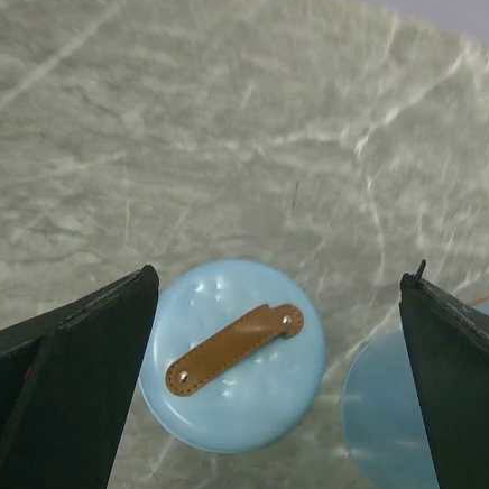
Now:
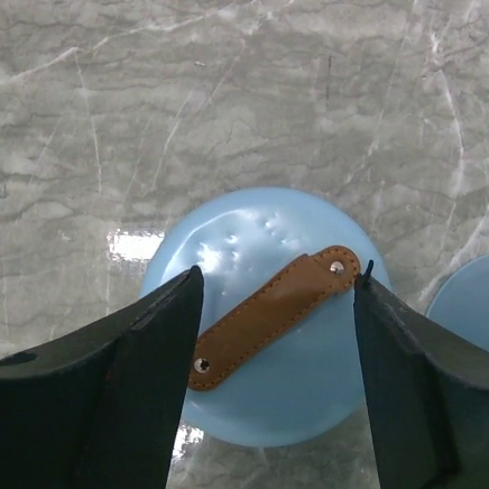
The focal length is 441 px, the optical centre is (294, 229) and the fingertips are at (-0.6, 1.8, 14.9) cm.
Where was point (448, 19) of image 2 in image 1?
[379, 169]
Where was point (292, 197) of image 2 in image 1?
[261, 269]
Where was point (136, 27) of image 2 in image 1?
[169, 146]
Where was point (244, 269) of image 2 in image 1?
[223, 308]
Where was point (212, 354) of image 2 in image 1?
[193, 368]
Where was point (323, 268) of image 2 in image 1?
[278, 318]
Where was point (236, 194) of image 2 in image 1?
[221, 262]
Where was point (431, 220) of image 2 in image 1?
[358, 300]
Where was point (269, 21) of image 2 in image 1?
[259, 154]
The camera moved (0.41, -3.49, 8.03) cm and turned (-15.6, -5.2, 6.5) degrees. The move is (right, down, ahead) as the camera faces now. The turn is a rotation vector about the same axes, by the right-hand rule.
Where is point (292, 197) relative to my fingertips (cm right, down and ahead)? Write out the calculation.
In image 1: (261, 269)
Lens distortion: small
Without the rotation = (261, 269) rotated by (15.6, 5.2, -6.5) degrees = (299, 149)
Parallax in y = 149 − 197 = -48 px
Pixels from centre = 149 − 229 = -80 px
Depth = (focal length × move down − pixels from centre × move ahead) / parallax = (441 × (-3.49) − (-80) × 8.03) / (-48) = (-1539.09 − (-642.4)) / (-48) = -896.69 / (-48) = 18.7 cm
Right of the camera = (x − centre x) × depth / focal length = (292 − 294) × 18.7 / 441 = -0.1 cm
Down from the camera = (y − centre y) × depth / focal length = (197 − 229) × 18.7 / 441 = -1.4 cm
Offset = (right, down, depth) − fingertips = (-0.1, -1.4, 18.7) − (-0.6, 1.8, 14.9) = (0.5, -3.2, 3.8) cm
If I closed now, would that point be between the fingertips? no
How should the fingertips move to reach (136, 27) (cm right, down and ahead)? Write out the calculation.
In image 1: (169, 146)
Lens distortion: small
Without the rotation = (169, 146) rotated by (15.6, 5.2, -6.5) degrees = (186, 29)
Parallax in x = 186 − 136 = 50 px
Pixels from centre = 186 − 294 = -108 px
Depth = (focal length × move right − pixels from centre × move ahead) / parallax = (441 × 0.41 − (-108) × 8.03) / 50 = (180.81 − (-867.24)) / 50 = 1048.05 / 50 = 21.0 cm
Right of the camera = (x − centre x) × depth / focal length = (136 − 294) × 21.0 / 441 = -7.5 cm
Down from the camera = (y − centre y) × depth / focal length = (27 − 229) × 21.0 / 441 = -9.6 cm
Offset = (right, down, depth) − fingertips = (-7.5, -9.6, 21.0) − (-0.6, 1.8, 14.9) = (-6.9, -11.4, 6.1) cm
If I closed now, would that point be between the fingertips? no
